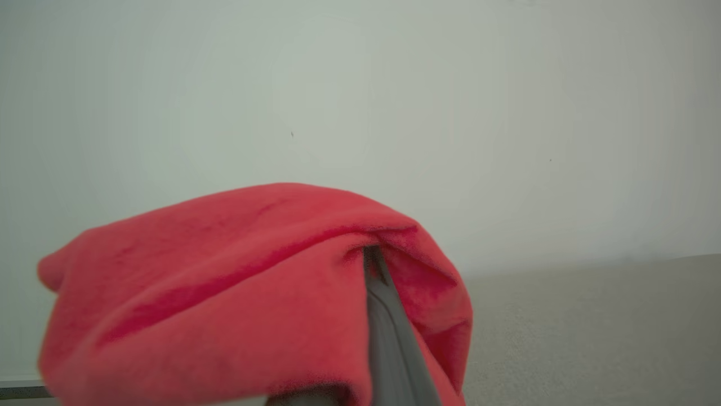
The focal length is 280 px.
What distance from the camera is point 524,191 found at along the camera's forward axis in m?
0.60

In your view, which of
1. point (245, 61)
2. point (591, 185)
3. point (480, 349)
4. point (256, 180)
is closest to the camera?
point (480, 349)

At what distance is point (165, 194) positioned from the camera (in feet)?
1.66

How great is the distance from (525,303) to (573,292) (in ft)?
0.30

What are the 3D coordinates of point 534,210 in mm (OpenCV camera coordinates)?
(403, -35, 616)

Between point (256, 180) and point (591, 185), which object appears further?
point (591, 185)

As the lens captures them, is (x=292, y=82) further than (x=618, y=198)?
No

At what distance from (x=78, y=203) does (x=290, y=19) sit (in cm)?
50.7

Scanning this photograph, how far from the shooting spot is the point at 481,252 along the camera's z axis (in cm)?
64.0

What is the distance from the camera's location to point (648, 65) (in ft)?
1.73

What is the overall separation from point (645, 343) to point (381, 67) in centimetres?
54.3

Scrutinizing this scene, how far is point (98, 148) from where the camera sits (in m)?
0.46

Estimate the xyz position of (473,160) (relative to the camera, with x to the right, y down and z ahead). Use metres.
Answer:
(0.238, -0.135, 0.561)

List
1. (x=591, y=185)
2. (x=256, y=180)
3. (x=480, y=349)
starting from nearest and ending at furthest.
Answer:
(x=480, y=349) → (x=256, y=180) → (x=591, y=185)

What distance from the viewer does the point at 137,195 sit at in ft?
1.64

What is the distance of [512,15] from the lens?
1.558ft

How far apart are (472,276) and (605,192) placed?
14.44 inches

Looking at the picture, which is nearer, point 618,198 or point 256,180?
point 256,180

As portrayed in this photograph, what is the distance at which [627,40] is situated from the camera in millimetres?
507

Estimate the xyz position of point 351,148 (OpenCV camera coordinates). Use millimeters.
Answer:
(-13, -148, 523)

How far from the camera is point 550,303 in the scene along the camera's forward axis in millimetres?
380

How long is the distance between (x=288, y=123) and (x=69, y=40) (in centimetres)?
36.3

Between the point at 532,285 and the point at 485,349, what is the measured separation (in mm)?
173
